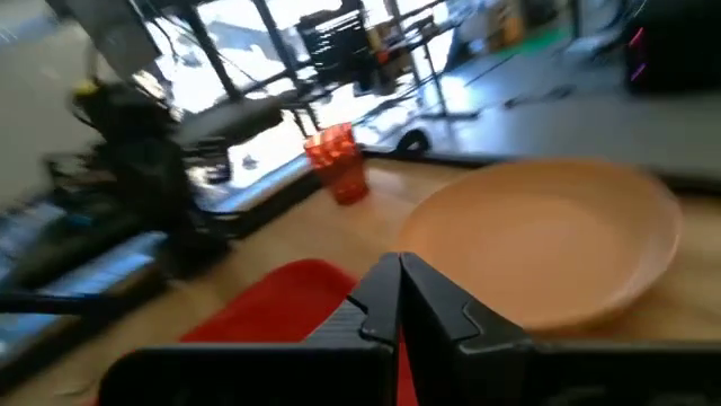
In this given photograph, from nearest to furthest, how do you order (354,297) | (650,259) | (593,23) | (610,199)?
(354,297) < (650,259) < (610,199) < (593,23)

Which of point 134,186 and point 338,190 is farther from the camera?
point 338,190

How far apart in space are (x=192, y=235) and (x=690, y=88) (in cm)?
299.1

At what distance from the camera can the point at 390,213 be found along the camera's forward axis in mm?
536

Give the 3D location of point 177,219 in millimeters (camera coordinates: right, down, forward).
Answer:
(-302, 23, 580)

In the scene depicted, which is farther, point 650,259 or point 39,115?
point 39,115

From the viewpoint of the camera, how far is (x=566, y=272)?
0.323 meters

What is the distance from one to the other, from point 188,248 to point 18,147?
293.0 centimetres

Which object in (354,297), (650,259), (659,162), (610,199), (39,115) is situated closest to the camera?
(354,297)

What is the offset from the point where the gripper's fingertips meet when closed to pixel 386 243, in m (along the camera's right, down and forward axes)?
(0.017, 0.031, 0.362)

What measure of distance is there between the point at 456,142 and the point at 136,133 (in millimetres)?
2833

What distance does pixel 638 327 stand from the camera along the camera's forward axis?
0.257 m

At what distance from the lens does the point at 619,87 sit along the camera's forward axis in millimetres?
2701

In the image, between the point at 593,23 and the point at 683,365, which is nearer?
the point at 683,365

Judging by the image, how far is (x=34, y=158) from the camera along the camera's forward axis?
2580 mm

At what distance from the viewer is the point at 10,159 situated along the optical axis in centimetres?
252.3

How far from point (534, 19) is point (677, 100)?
244.6 cm

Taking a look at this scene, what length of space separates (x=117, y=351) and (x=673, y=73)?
3103 millimetres

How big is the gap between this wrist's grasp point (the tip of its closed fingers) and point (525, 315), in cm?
24.0

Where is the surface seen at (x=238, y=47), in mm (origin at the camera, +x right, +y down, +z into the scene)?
(-1116, -1371, 3169)

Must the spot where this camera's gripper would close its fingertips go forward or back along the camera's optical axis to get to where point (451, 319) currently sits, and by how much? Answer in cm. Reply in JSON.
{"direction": "back", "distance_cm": 4.4}

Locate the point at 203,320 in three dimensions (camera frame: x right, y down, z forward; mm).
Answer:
(-214, 153, 477)

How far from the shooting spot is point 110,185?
39.5cm

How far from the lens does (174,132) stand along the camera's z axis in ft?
1.490

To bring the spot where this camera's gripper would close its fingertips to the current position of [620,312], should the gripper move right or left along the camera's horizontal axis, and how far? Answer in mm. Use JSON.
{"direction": "right", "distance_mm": 180}

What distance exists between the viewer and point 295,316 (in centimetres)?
40.8

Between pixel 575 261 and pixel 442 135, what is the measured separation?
312.9 cm
